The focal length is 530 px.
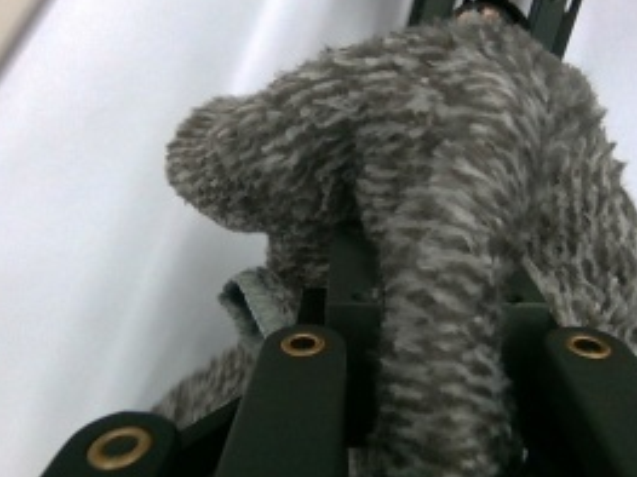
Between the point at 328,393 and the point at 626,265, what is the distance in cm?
5.9

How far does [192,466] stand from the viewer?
0.07 m

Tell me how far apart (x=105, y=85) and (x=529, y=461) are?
0.21 m

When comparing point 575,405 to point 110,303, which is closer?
point 575,405

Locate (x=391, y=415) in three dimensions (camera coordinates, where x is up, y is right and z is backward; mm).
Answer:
(-24, 10, -72)

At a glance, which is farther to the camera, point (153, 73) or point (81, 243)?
point (153, 73)

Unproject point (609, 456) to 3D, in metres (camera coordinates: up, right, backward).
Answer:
(-0.022, 0.029, -0.050)

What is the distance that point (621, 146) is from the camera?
0.693 feet

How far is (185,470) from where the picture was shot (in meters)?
0.07

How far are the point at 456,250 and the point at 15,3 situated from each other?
0.22 m

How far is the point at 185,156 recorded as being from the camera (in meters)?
0.10

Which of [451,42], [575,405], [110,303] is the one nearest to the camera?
[575,405]

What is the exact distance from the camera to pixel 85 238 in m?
0.20

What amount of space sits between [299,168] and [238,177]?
0.45 inches

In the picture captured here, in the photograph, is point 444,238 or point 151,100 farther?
point 151,100

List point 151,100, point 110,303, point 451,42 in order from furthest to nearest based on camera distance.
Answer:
1. point 151,100
2. point 110,303
3. point 451,42

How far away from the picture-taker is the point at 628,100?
0.715 feet

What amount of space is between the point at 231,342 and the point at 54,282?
2.66 inches

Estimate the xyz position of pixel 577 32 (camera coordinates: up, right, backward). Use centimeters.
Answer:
(9.5, 11.9, -22.9)

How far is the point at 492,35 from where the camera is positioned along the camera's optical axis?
0.279ft

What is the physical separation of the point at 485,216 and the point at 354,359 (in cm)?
2.9

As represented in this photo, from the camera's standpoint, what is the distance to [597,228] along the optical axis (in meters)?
0.09

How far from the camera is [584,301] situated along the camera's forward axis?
89 millimetres
